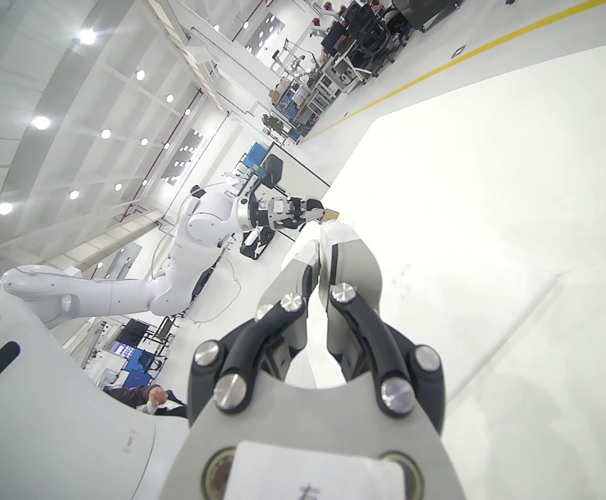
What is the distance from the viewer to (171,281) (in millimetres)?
562

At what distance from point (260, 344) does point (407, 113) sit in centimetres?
68.1

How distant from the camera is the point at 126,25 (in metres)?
3.000

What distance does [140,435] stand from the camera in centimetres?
35.2

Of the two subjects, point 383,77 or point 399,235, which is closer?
point 399,235

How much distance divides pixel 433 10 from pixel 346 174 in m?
4.296

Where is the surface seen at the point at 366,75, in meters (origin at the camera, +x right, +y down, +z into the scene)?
(1.230, -3.389, 4.579)

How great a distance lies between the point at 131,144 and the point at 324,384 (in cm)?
642.2

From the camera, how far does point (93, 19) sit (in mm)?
2468

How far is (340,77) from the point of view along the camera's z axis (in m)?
5.175

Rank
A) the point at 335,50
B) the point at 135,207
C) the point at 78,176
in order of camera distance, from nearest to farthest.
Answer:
the point at 78,176
the point at 335,50
the point at 135,207

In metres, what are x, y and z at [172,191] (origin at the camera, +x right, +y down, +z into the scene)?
(-3.614, -1.259, 5.905)

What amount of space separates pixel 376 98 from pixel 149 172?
5.699 metres

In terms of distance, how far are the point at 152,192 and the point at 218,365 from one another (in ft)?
23.318

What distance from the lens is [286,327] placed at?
0.076 metres

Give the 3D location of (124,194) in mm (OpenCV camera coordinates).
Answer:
(-4663, -1108, 5479)

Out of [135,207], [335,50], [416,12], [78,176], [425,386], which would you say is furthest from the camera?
[135,207]

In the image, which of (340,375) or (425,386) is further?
(340,375)

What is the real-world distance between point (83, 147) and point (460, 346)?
5542mm

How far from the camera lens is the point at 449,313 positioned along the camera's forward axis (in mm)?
241

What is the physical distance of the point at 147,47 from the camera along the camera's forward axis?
3.658m

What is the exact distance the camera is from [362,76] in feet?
15.230

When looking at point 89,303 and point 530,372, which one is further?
point 89,303
